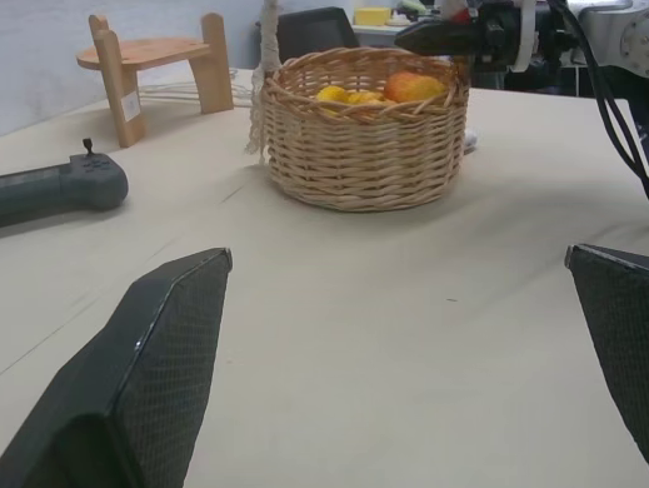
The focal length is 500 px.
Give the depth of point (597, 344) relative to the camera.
3.6 in
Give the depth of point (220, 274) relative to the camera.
3.9 in
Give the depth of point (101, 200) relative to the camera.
19.0 in
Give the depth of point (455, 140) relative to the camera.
17.8 in
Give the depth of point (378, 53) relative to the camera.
21.4 in
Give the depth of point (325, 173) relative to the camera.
17.2 in
